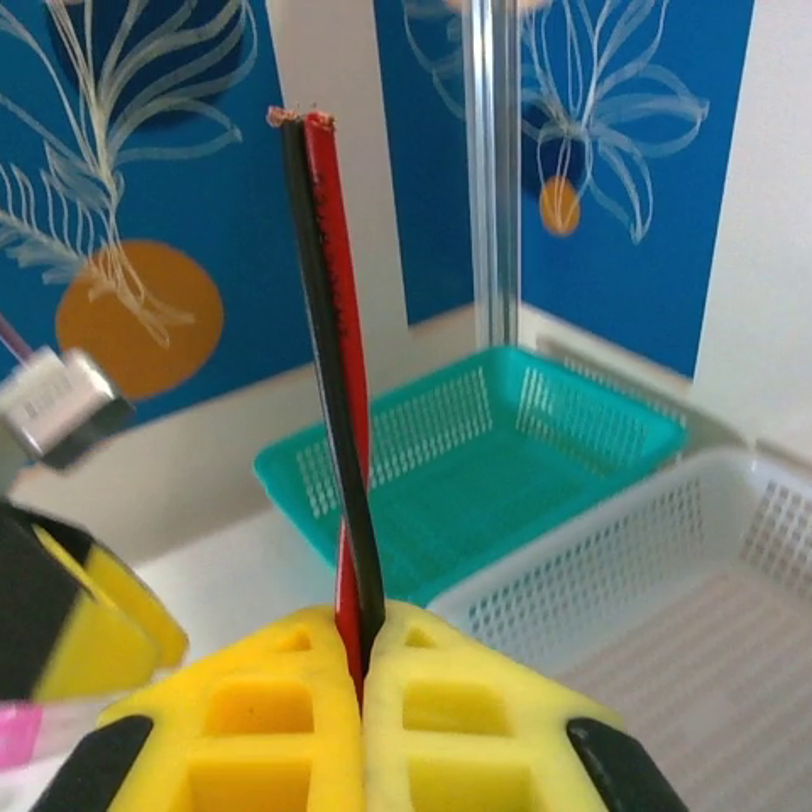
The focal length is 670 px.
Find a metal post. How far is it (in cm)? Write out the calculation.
Location: (498, 117)
Opposite edges: (469, 173), (518, 173)
Span in pixels = 518 − 469 = 49 px
Actual span ≈ 5.4 cm
Distance = focal length × actual span / span in pixels = 670 × 5.4 / 49 = 73.8 cm
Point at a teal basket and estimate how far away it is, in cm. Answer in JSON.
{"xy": [498, 447], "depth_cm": 78.3}
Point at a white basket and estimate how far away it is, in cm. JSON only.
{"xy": [716, 601], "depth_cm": 56.4}
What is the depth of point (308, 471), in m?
0.695
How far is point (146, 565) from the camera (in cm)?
70.7
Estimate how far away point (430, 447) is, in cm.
76.9
